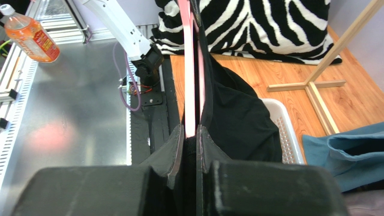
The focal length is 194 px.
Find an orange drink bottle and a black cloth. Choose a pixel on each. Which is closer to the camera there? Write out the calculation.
Orange drink bottle: at (30, 32), depth ≈ 61.9 cm
Black cloth: at (238, 117), depth ≈ 47.5 cm
Depths: 47.5 < 61.9
Closer: black cloth
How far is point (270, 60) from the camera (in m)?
0.738
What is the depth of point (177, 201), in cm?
5.9
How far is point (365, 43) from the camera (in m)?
0.697
